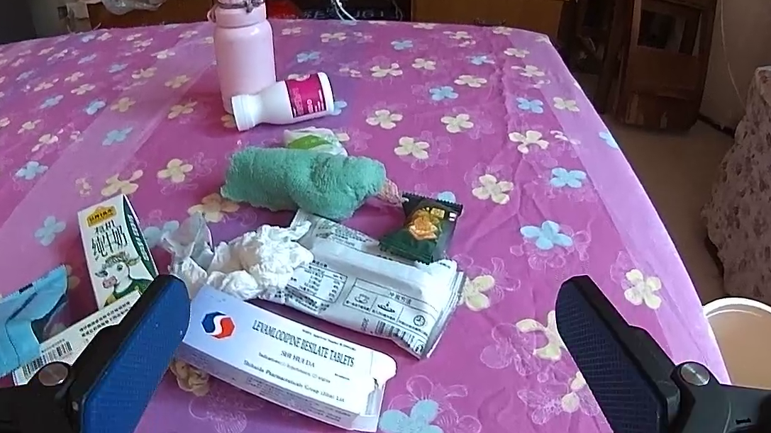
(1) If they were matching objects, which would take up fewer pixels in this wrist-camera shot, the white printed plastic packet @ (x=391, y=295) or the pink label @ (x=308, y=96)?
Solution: The pink label.
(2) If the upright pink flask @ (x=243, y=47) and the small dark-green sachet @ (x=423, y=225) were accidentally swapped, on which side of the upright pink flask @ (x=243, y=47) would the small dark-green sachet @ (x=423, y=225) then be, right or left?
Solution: Left.
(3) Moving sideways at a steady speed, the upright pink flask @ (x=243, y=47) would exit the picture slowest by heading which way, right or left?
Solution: Right.
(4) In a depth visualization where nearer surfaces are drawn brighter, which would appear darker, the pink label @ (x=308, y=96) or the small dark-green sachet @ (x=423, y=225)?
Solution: The pink label.
